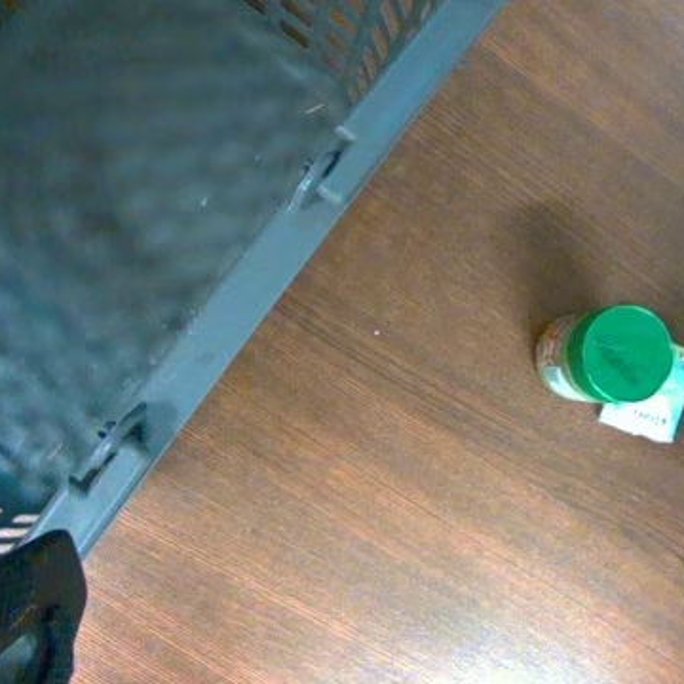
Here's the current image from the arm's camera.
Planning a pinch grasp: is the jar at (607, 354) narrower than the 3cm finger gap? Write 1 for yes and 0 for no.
0
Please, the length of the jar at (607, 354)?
Around 9.7cm.
